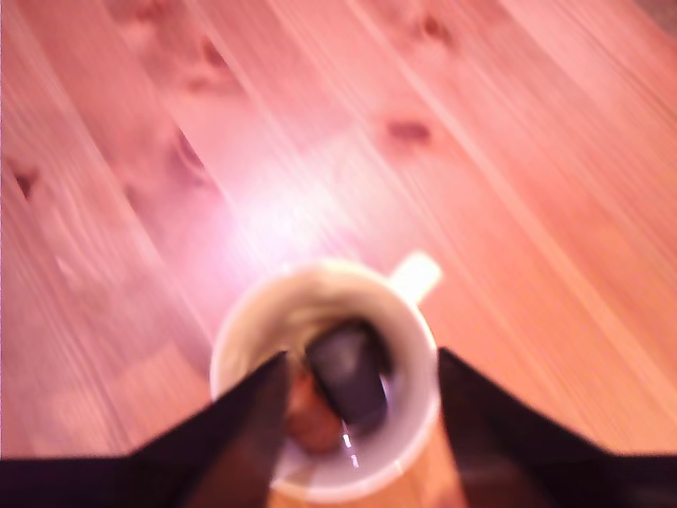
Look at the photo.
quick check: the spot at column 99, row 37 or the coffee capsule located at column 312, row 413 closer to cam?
The coffee capsule located at column 312, row 413 is nearer.
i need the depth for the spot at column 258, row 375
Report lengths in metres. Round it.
I'd estimate 0.11 metres.
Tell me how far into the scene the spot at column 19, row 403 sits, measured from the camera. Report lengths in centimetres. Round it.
That's 23 centimetres.
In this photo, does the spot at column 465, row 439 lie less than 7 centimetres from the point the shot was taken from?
no
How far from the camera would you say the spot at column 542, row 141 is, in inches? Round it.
I'd say 12 inches.
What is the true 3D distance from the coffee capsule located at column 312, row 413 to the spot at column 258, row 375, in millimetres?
Roughly 126 millimetres.
